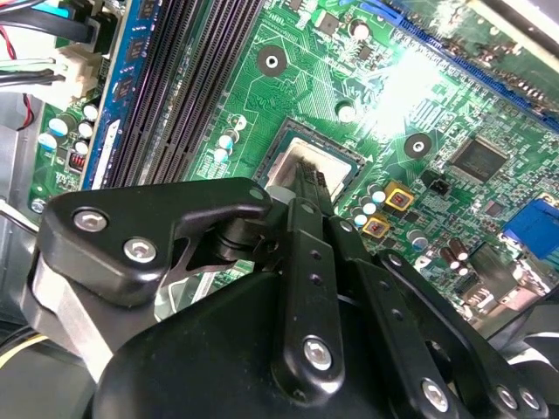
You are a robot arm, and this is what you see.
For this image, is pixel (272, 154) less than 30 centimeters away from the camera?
Yes
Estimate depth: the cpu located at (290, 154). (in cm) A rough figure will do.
16
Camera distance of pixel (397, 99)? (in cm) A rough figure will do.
15
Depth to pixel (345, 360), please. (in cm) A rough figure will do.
7
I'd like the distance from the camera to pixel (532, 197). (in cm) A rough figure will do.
17
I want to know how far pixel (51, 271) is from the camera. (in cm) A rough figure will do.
7
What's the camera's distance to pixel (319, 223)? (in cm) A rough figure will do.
11
